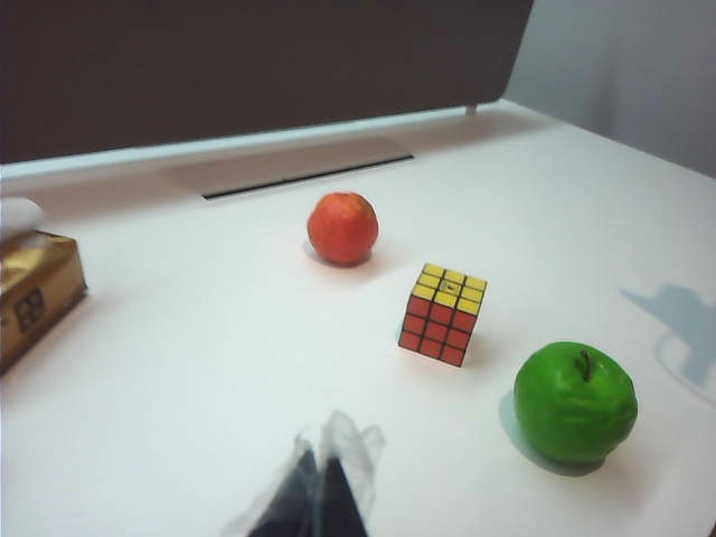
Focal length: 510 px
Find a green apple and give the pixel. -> (576,404)
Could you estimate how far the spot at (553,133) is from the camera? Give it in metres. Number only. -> 1.067
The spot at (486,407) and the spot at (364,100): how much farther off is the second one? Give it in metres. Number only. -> 0.459
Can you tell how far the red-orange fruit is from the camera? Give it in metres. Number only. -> 0.500
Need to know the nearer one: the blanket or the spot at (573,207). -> not found
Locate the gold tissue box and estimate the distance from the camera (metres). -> (34,295), 0.370 meters
